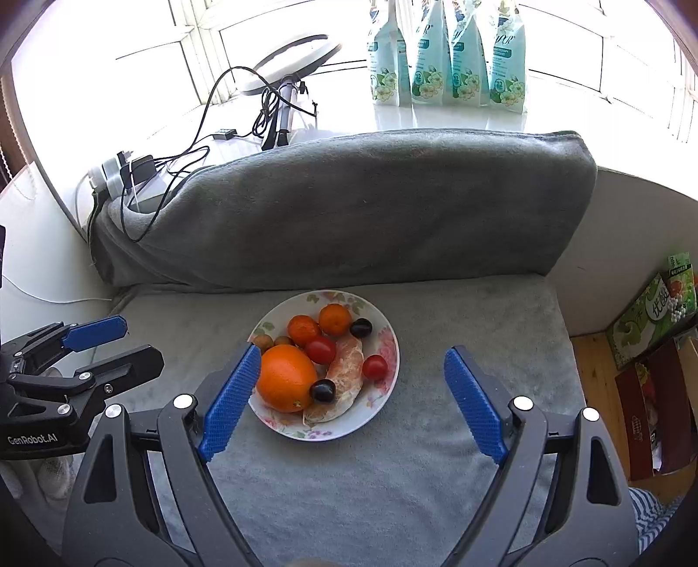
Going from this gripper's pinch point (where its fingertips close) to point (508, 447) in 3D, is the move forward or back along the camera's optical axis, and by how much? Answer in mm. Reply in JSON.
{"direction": "back", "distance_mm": 74}

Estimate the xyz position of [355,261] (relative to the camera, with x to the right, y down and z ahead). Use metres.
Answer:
(0.006, -0.017, 0.341)

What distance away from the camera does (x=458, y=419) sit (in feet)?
0.769

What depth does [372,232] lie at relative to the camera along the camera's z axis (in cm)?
29.8

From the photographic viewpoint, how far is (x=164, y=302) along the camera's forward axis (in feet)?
1.361

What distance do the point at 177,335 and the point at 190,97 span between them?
0.927 metres

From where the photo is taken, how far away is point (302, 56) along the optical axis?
349mm

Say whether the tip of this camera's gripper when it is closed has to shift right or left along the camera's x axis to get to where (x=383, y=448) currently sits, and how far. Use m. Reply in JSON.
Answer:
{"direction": "right", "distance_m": 0.031}

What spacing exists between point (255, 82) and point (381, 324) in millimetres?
465

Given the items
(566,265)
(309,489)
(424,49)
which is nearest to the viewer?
(309,489)

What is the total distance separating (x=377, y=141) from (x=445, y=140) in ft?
0.209

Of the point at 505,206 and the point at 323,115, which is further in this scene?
the point at 323,115

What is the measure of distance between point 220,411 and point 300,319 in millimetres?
231

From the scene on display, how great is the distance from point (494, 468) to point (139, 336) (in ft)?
1.858

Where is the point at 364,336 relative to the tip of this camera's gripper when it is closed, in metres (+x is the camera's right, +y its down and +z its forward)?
(0.013, 0.031, 0.160)

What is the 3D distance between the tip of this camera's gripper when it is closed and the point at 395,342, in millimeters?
156

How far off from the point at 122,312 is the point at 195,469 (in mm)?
581

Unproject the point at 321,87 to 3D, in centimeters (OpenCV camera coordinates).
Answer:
(-7.0, -44.0, 51.8)

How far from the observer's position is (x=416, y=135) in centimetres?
22.5

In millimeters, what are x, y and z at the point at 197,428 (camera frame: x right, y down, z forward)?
(-47, 47, 63)

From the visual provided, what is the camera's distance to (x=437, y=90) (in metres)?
0.309

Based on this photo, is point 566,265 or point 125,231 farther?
point 566,265

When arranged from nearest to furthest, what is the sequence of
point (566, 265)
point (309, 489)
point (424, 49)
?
point (309, 489)
point (424, 49)
point (566, 265)

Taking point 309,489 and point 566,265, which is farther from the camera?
point 566,265

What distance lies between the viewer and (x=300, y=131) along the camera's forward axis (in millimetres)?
302

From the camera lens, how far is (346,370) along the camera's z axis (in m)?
0.259

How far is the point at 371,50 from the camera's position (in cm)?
27.5
